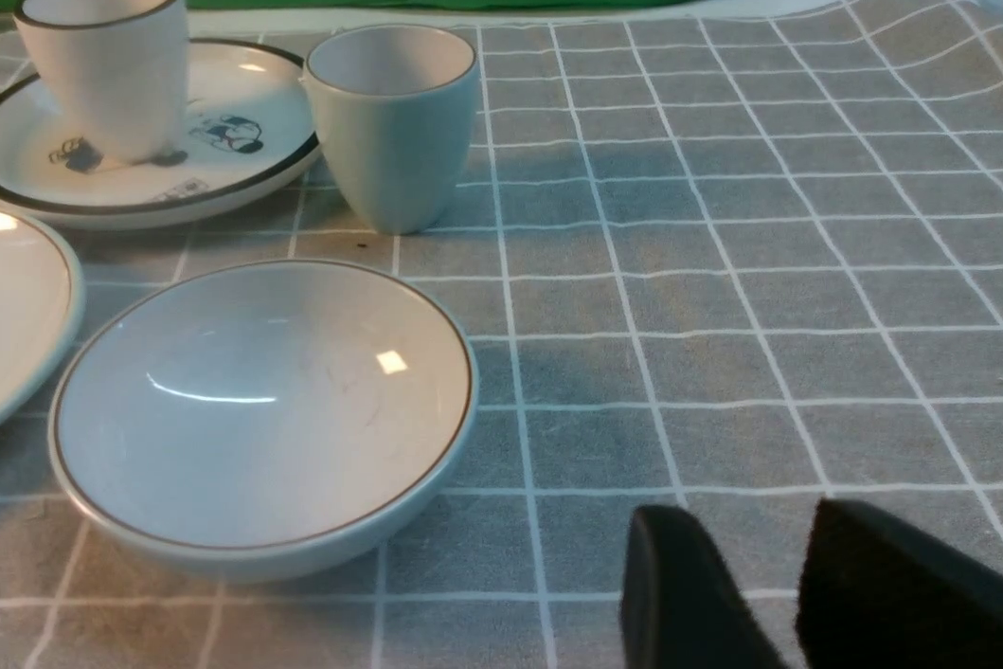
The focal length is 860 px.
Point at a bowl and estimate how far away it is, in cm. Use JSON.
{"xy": [258, 404], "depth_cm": 30.6}
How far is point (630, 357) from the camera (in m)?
0.325
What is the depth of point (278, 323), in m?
0.314
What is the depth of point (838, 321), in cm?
33.6
